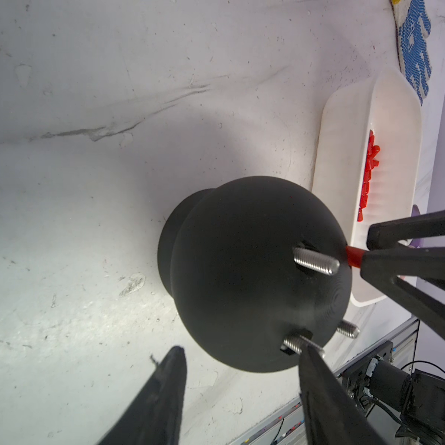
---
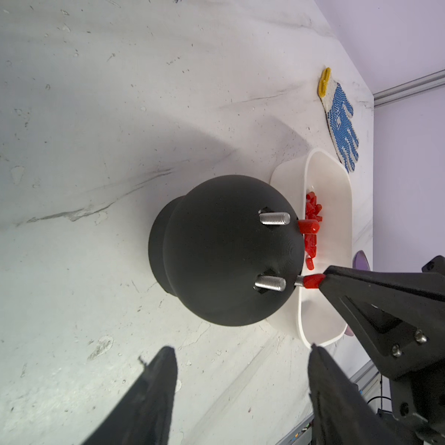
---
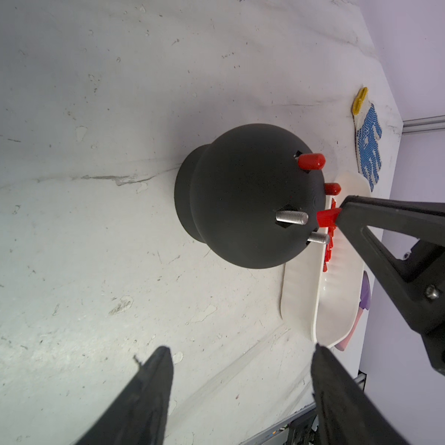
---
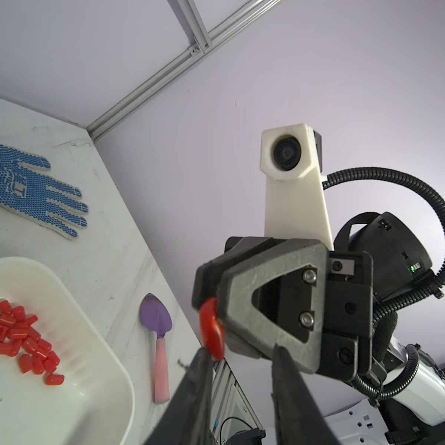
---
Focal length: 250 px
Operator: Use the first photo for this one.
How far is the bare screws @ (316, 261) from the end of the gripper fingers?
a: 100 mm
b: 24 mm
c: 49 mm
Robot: c
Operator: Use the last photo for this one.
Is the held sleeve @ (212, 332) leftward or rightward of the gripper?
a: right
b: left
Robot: b
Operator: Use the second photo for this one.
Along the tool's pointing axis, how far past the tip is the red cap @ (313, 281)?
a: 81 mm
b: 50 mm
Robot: a
